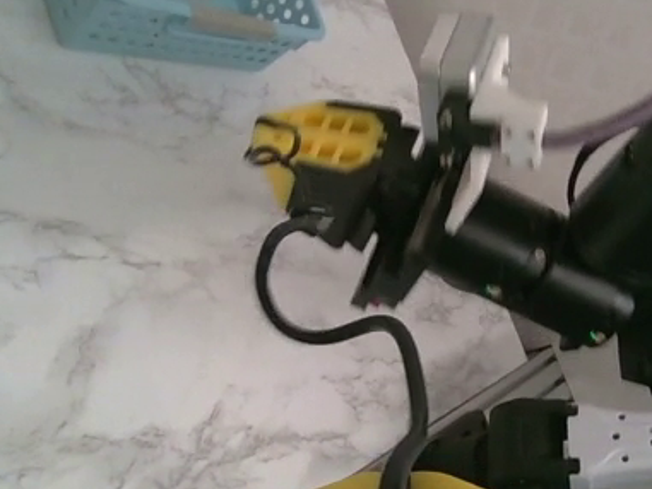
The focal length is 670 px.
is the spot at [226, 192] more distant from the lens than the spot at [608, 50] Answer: no
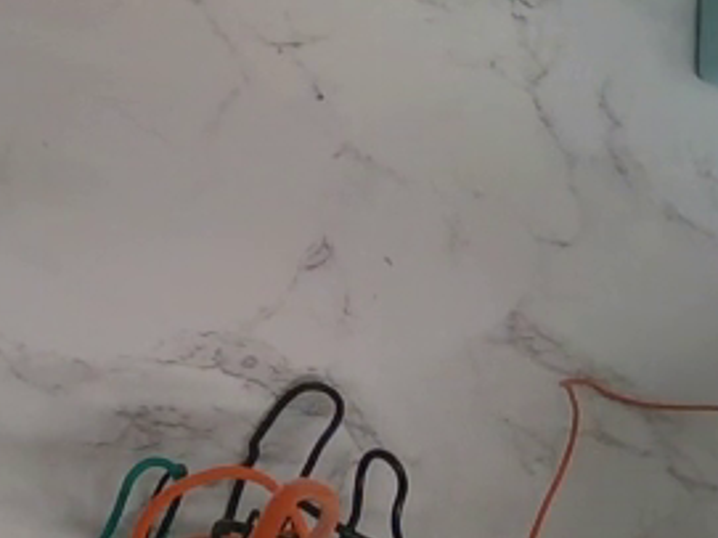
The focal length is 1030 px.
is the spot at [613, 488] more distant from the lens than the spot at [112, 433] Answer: yes
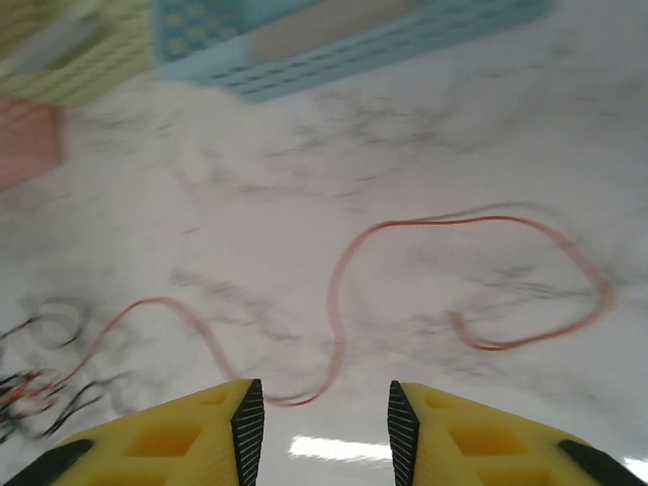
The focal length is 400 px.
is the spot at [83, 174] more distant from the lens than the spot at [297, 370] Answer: yes
